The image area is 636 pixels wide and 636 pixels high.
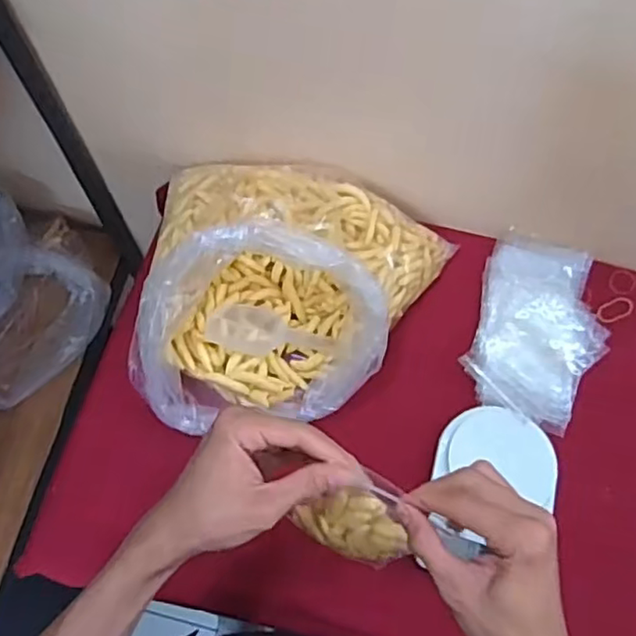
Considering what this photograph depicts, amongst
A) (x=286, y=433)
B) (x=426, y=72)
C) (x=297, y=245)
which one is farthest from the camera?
(x=426, y=72)

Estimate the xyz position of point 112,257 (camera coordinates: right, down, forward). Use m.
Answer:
(-0.336, -0.099, 1.013)

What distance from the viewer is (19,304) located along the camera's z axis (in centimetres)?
96.6

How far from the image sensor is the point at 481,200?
0.806 metres

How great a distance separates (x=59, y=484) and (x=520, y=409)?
0.523m

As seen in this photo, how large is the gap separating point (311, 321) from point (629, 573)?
0.428 m

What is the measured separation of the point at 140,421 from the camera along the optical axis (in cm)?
73.1

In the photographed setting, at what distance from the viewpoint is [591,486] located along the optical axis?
671mm

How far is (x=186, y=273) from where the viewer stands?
619 millimetres

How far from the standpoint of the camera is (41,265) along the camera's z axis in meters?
0.923

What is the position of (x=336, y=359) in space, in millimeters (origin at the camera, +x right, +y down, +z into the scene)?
(21, 47, 708)

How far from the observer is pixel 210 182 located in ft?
2.430

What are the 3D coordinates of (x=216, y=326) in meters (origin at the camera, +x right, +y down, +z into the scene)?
(-0.116, 0.009, 0.708)

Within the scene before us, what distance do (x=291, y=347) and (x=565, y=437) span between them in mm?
324

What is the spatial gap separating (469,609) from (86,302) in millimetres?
744

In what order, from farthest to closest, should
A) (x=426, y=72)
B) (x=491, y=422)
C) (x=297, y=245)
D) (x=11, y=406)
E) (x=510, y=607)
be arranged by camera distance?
(x=11, y=406) → (x=426, y=72) → (x=491, y=422) → (x=297, y=245) → (x=510, y=607)

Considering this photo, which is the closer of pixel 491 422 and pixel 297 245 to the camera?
pixel 297 245

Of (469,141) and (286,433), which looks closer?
(286,433)

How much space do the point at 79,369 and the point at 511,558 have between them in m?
0.754

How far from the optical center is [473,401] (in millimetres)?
704

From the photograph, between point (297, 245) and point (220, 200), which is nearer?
point (297, 245)

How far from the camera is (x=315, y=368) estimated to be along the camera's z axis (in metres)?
0.715

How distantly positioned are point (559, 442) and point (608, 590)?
15.4 centimetres
